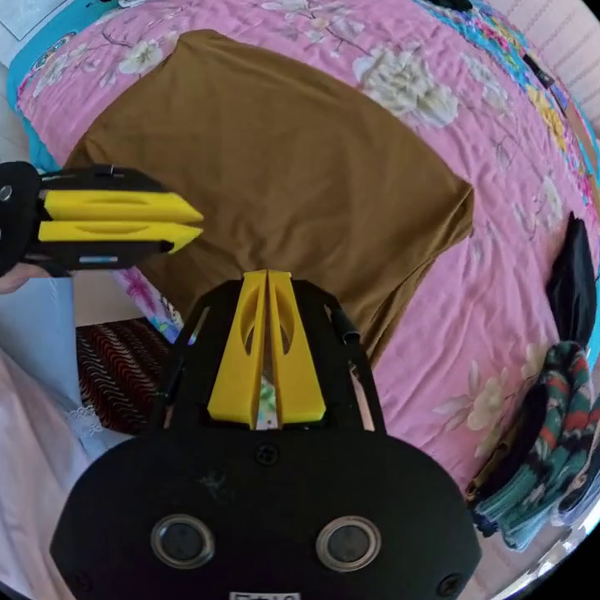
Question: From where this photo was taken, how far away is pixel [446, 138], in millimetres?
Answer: 212 millimetres

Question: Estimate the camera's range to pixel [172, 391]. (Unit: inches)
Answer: 2.5 inches

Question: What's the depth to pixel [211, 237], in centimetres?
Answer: 18.2 centimetres

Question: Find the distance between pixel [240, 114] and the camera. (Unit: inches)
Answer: 6.7 inches

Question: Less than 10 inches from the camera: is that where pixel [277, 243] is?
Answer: yes

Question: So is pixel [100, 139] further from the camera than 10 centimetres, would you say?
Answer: yes

